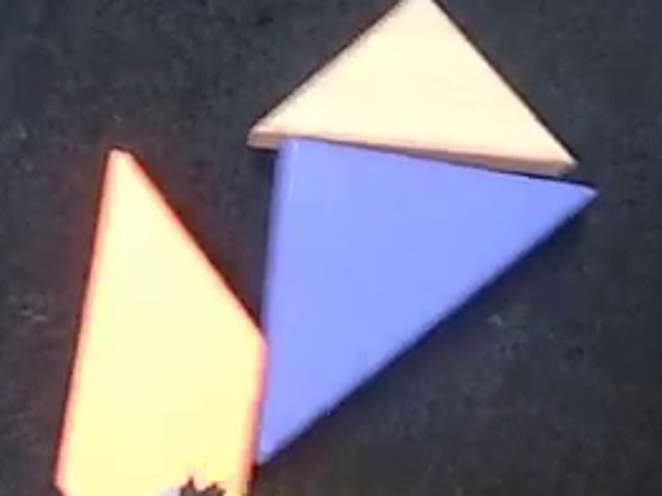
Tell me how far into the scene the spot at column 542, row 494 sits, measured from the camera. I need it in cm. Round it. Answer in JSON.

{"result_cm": 17}

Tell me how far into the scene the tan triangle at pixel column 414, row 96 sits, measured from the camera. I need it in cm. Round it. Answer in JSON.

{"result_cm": 17}

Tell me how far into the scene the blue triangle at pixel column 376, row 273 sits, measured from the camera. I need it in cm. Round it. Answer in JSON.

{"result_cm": 17}

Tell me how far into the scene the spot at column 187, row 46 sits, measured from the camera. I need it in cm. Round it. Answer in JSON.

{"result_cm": 18}

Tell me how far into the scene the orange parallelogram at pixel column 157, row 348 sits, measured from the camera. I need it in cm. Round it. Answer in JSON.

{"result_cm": 16}

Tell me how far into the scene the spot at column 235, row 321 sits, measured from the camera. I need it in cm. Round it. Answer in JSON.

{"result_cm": 16}

